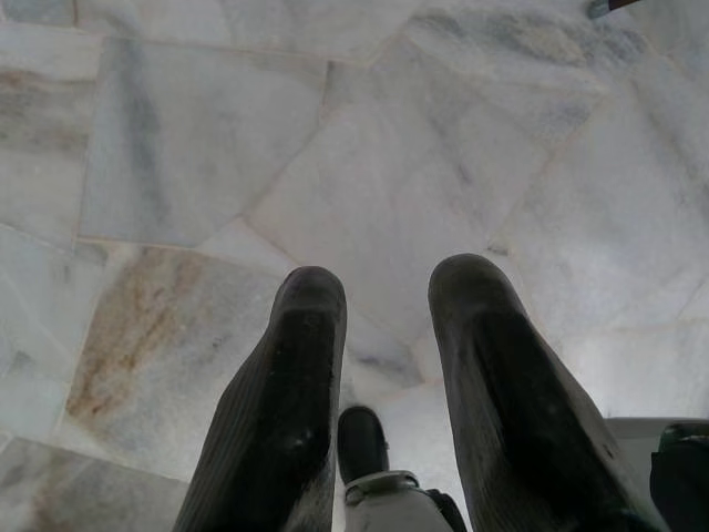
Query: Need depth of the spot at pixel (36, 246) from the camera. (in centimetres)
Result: 64.9cm
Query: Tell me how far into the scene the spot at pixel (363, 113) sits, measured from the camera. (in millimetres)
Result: 697mm
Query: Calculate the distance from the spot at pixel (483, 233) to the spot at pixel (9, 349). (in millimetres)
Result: 708mm
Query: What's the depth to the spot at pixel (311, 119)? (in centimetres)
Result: 69.1cm
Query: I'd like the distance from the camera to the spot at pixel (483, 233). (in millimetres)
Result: 690mm
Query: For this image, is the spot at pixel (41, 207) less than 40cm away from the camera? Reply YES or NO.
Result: NO
